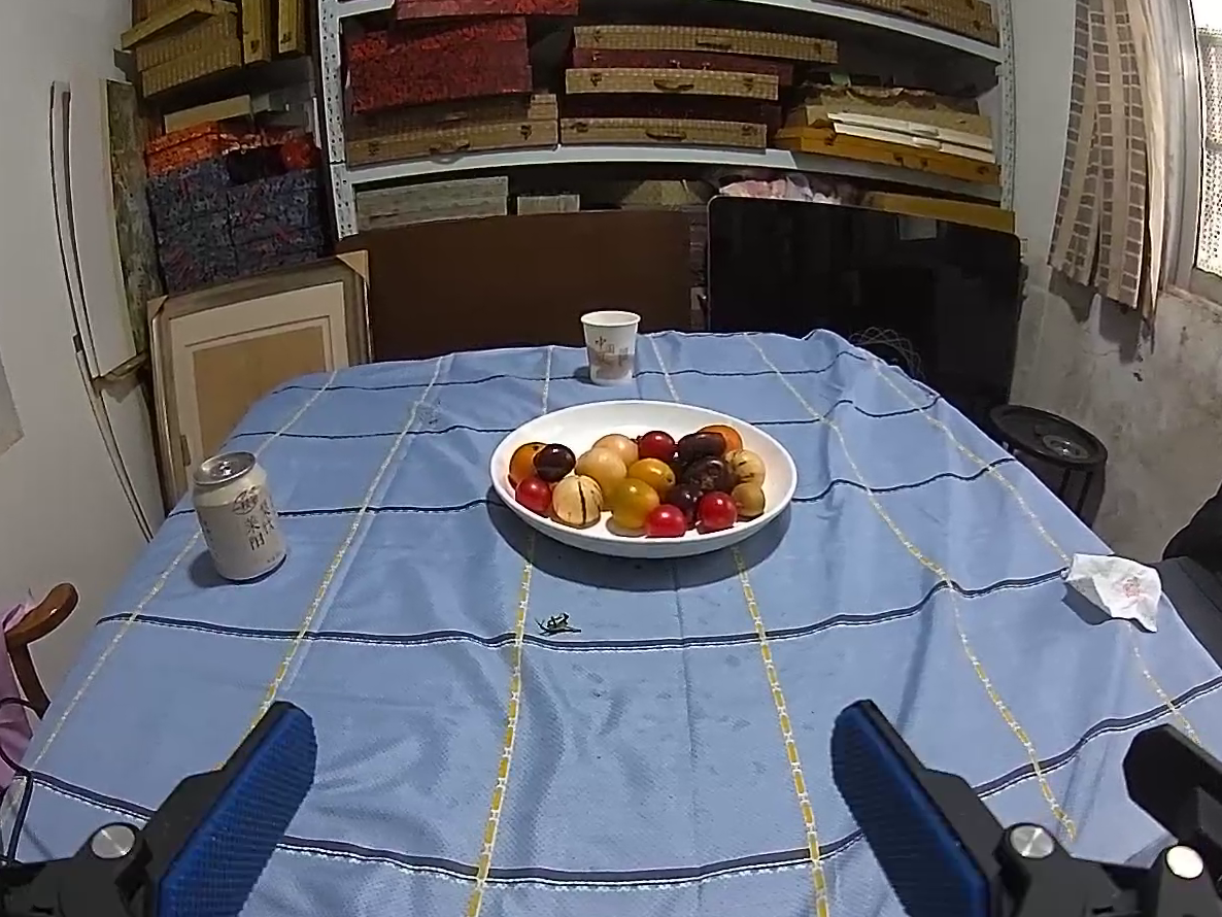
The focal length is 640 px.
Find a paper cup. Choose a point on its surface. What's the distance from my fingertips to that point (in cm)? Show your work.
Where the fingertips would meet: at (570, 699), depth ≈ 13.1 cm
Paper cup: at (610, 346), depth ≈ 75.5 cm
Forward = object depth − fingertip depth = 75.5 − 13.1 = 62.4 cm
Right of the fingertips ≈ 4.8 cm
Down from the fingertips ≈ -26.4 cm
Total distance = √(forward² + right² + down²) = √(62.4² + 4.8² + (-26.4)²) = 67.9 cm
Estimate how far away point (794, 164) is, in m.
1.41
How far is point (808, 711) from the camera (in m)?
0.34
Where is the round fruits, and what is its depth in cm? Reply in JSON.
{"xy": [636, 491], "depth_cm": 47.9}
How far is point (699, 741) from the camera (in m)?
0.33
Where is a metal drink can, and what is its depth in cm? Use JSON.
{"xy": [239, 519], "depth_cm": 43.9}
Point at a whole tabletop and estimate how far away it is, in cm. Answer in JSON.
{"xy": [582, 782], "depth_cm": 31.0}
